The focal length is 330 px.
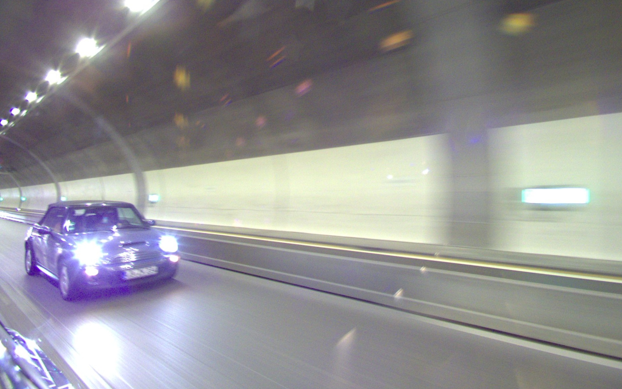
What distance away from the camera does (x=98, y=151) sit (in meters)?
23.3

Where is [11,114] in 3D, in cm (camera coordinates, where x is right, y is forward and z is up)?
(-2204, 2393, 569)

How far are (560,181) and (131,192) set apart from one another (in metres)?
23.3

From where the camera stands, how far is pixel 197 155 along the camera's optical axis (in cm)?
1647

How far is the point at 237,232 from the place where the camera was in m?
12.7

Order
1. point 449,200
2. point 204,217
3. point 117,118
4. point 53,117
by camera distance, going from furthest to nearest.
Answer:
point 53,117 → point 117,118 → point 204,217 → point 449,200

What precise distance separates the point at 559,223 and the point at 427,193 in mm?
3056

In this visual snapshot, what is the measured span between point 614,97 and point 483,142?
2.50 m

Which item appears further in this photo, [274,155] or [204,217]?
[204,217]

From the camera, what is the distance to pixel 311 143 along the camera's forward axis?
11.9m

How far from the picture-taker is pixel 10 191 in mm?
52240

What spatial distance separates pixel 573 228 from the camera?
7.42 m

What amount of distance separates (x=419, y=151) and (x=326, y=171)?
337cm

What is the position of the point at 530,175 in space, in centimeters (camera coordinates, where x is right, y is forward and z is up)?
(517, 800, 44)

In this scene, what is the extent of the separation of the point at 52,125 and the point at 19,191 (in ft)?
112

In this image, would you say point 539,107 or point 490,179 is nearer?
point 539,107

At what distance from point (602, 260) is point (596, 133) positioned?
254 centimetres

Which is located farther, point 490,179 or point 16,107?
point 16,107

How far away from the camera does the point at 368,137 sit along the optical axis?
10448 mm

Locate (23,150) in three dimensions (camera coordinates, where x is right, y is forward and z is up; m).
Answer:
(-28.74, 32.58, 4.24)

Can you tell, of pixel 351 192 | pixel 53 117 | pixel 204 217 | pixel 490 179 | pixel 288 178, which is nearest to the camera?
pixel 490 179

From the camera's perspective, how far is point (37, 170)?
35.7 m

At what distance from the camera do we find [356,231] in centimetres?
1085
